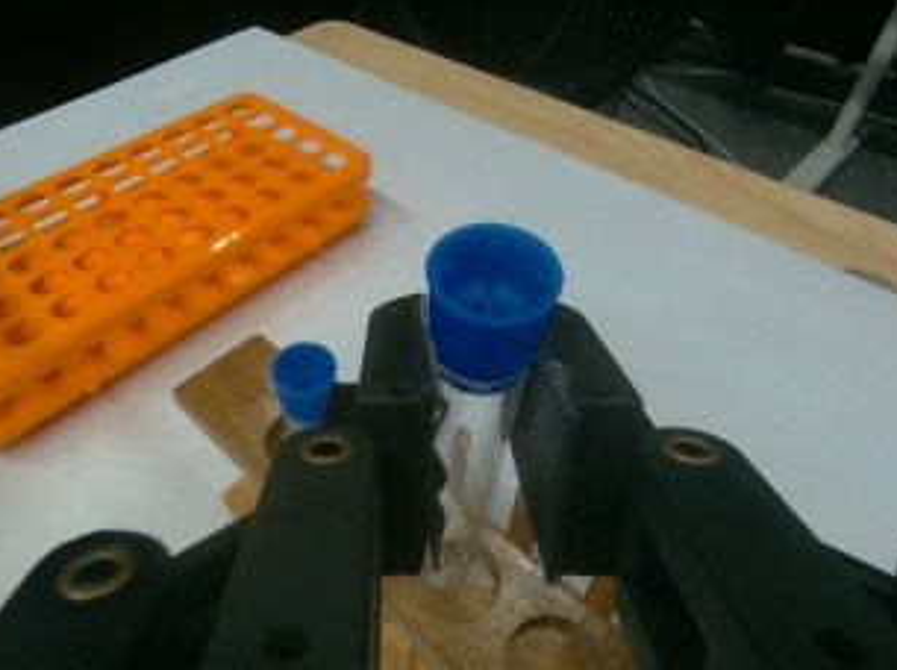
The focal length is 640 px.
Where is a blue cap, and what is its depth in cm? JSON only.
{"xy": [492, 265], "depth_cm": 7.6}
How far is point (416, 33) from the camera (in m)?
1.556
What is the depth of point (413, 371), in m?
0.075
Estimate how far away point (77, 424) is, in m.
0.299
